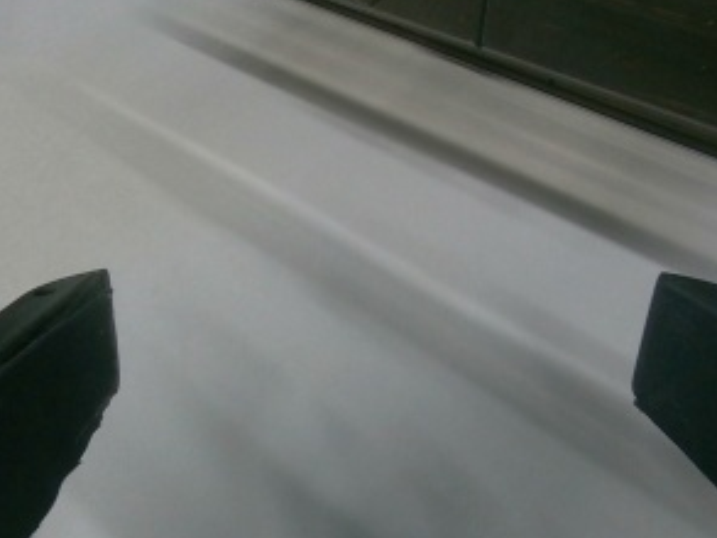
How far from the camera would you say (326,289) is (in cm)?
16.2

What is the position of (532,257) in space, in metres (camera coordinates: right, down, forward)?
(0.053, -0.003, 0.168)

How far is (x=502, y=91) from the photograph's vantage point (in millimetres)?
212

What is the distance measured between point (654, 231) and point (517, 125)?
0.060 m

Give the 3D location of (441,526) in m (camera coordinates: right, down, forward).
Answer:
(0.019, 0.060, 0.126)

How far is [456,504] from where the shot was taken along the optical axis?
0.129 metres

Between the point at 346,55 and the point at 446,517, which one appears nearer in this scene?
the point at 446,517

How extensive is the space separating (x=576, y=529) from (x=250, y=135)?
16.2 centimetres

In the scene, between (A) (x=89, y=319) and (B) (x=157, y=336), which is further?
(B) (x=157, y=336)

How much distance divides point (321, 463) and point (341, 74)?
0.515 ft

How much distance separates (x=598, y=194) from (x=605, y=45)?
2.04 inches

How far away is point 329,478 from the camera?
13.2 cm

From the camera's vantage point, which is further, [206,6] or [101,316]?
[206,6]

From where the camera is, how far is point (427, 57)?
0.226 metres

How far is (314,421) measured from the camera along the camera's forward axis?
140 millimetres

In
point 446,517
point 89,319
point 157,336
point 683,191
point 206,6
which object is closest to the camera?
point 89,319

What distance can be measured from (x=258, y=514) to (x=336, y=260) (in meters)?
0.076

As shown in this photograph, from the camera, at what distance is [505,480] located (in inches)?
5.18

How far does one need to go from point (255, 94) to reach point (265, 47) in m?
0.032

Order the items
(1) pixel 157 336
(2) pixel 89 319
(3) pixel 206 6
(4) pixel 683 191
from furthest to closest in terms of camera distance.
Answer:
(3) pixel 206 6, (4) pixel 683 191, (1) pixel 157 336, (2) pixel 89 319

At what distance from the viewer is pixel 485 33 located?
0.681 ft

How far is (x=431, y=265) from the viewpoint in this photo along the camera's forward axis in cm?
16.7

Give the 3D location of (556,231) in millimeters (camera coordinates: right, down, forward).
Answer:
(63, -12, 174)
